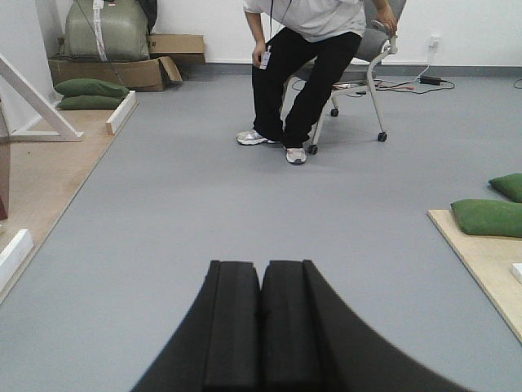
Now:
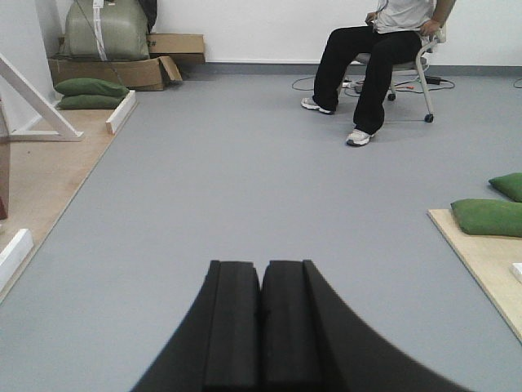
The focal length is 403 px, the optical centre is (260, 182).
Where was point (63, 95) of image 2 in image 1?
[63, 96]
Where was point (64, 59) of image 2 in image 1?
[64, 59]
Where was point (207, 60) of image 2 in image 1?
[207, 60]
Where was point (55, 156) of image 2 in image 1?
[55, 156]
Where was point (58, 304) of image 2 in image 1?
[58, 304]
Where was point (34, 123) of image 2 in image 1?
[34, 124]
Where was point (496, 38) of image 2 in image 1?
[496, 39]
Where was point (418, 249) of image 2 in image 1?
[418, 249]
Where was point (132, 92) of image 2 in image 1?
[132, 93]
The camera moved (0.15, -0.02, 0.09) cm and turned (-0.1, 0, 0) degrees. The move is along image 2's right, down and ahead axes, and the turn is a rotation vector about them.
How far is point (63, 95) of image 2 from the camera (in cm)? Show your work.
In image 1: (63, 96)
Lens distortion: small
Corrected for the turn = (63, 96) rotated by (0.1, 0, 0) degrees = (63, 95)
Shift in x = 63 - 63 = 0 px, too small to triangulate
Estimated depth ≈ 297.5 cm
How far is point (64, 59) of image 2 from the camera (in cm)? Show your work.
In image 1: (64, 59)
Lens distortion: small
Corrected for the turn = (64, 59) rotated by (0.1, 0, 0) degrees = (64, 58)
Shift in y = 58 - 59 = -1 px, too small to triangulate
Estimated depth ≈ 317.2 cm
